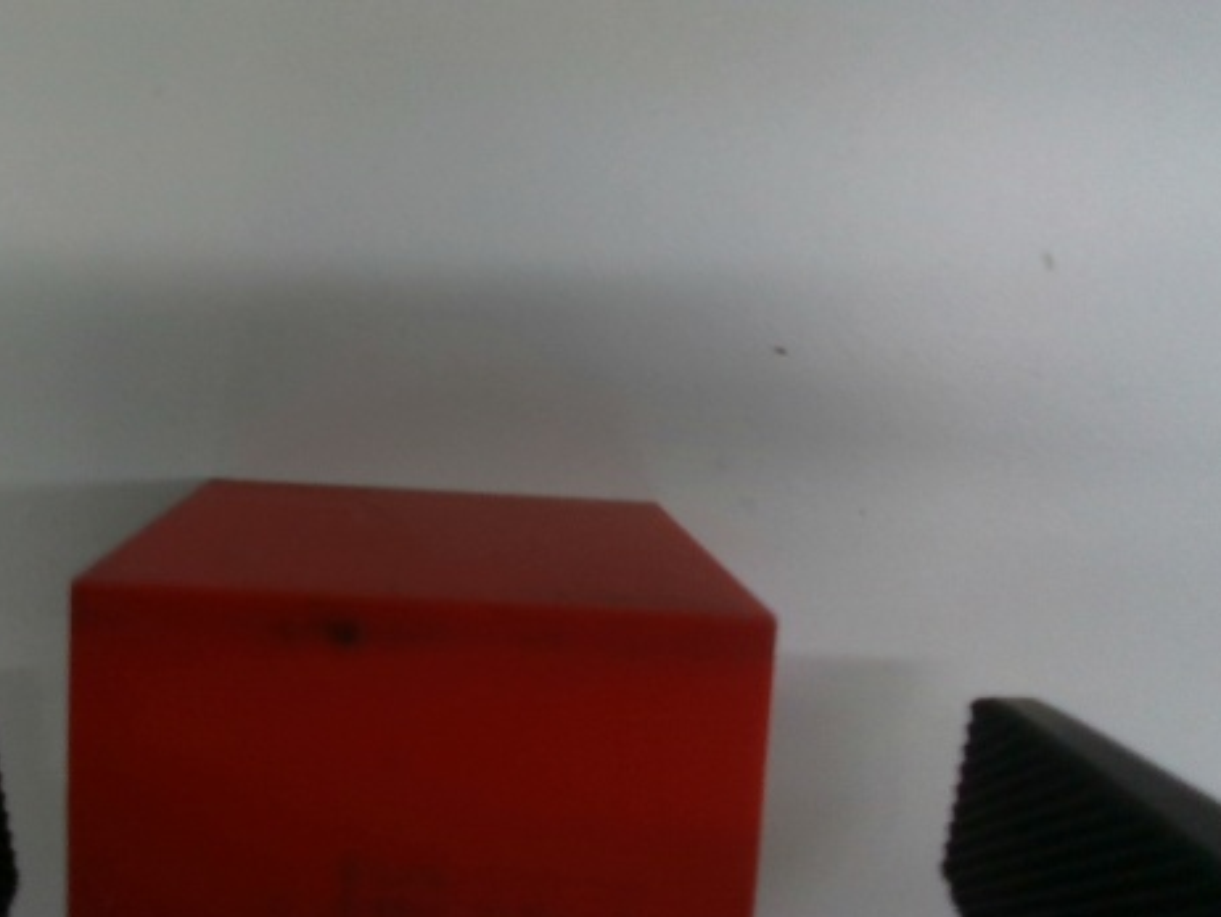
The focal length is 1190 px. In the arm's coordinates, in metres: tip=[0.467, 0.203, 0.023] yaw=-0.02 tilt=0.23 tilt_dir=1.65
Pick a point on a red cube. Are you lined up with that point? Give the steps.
Red cube: pixel (416, 706)
Going straight down, the gripper lands at: (503, 791)
Error right in the picture: about -0.008 m
Error up in the picture: about 0.016 m
Picture right, in the arm's axes = (cos(yaw), sin(yaw)) = (cos(-0.02), sin(-0.02)) = (1.000, -0.020)
Picture up, in the arm's axes = (-sin(yaw), cos(yaw)) = (0.020, 1.000)
Move = error right * picture right + error up * picture up = -0.008 * (1.000, -0.020) + 0.016 * (0.020, 1.000) = (-0.008, 0.016) m
Goal = tip + move = (0.467, 0.203) + (-0.008, 0.016) = (0.459, 0.219) m
Length of the move = sqrt((-0.008)^2 + 0.016^2) = 0.018 m
Lined up (within 0.02 m)? 0.018 < 0.02, so yes
